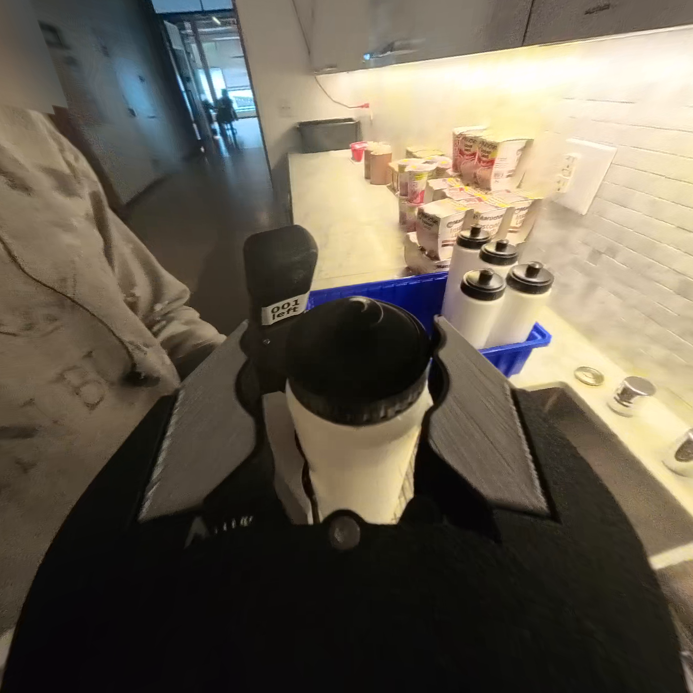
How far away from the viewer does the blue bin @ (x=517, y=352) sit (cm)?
52.2 cm
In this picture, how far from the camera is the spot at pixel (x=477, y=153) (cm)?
76.1 cm
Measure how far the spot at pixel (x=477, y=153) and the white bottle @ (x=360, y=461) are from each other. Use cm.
90.1 cm
